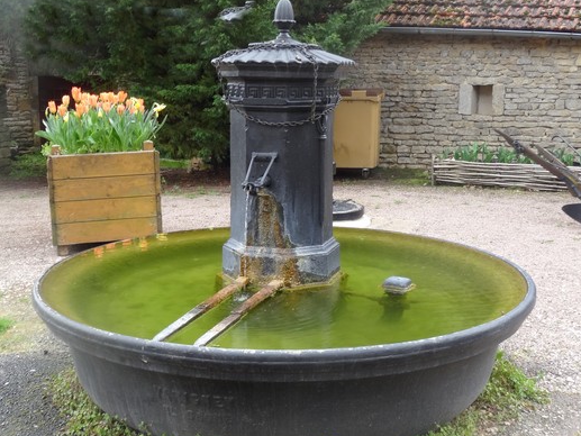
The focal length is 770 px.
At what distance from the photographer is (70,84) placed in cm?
1586

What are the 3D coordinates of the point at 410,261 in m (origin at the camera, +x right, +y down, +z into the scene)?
(0.79, 0.28, 5.06)

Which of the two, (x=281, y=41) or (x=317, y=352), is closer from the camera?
(x=317, y=352)

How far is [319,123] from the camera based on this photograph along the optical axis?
425 centimetres

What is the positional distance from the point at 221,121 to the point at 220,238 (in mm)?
6485

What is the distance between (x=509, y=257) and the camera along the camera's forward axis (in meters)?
7.72

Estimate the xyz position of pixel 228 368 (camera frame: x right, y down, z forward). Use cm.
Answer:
(-24, 59, 302)

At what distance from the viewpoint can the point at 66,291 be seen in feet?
13.8

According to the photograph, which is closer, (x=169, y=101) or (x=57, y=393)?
(x=57, y=393)

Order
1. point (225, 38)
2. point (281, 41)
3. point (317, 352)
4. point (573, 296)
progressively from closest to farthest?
1. point (317, 352)
2. point (281, 41)
3. point (573, 296)
4. point (225, 38)

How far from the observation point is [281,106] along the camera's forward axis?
415 centimetres

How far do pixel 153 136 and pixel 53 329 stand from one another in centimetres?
459

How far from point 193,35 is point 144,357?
915 centimetres

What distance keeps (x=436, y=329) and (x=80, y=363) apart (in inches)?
68.2

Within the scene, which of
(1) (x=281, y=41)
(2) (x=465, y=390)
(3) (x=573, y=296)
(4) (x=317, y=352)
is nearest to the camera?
(4) (x=317, y=352)

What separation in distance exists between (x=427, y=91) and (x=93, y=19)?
594 centimetres

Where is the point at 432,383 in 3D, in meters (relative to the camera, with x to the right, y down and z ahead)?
(0.62, 0.73, 3.38)

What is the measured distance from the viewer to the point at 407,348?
3.07 m

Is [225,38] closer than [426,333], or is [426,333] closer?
[426,333]

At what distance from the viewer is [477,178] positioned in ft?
41.4

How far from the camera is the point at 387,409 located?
10.8 ft

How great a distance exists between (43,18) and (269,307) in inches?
366

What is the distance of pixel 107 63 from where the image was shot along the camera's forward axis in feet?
39.3
